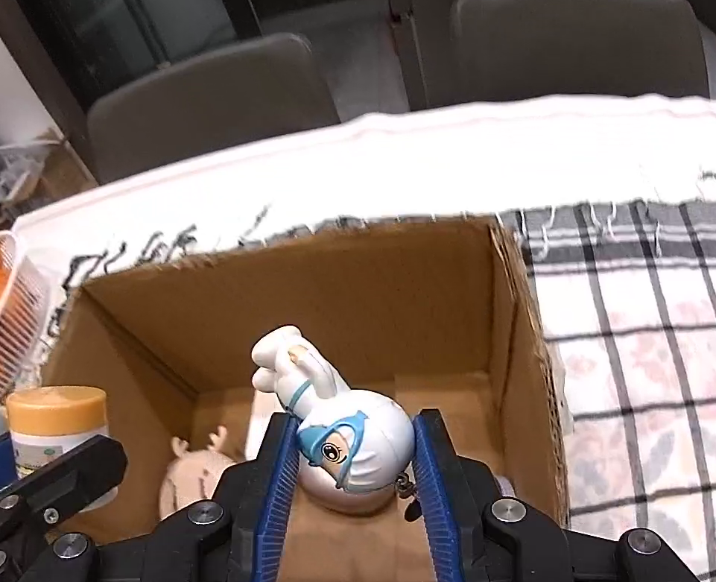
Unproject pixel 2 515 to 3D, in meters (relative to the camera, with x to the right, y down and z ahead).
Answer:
(-0.094, 0.058, 0.083)

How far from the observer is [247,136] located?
0.562 metres

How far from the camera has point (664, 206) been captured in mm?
350

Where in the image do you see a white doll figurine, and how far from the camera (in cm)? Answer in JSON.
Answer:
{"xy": [346, 443], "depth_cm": 10.4}

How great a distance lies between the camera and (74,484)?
11.1cm

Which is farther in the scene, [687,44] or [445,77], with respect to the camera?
[445,77]

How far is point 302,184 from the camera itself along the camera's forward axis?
0.477 metres

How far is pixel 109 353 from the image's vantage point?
24.7 cm

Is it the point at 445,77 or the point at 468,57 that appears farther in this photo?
the point at 445,77

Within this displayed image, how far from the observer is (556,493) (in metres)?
0.120

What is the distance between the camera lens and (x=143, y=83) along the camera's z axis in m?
0.537

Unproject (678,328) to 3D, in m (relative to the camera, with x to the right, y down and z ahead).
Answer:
(0.240, 0.026, 0.283)

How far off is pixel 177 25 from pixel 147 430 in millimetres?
1431

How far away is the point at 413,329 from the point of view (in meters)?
0.256

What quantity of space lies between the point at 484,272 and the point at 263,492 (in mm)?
160

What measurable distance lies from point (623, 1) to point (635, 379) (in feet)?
1.632

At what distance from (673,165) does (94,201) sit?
0.738 metres

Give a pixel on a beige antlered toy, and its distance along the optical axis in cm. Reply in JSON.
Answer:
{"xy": [189, 476], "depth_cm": 25.6}

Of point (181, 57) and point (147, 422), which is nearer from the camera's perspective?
point (147, 422)
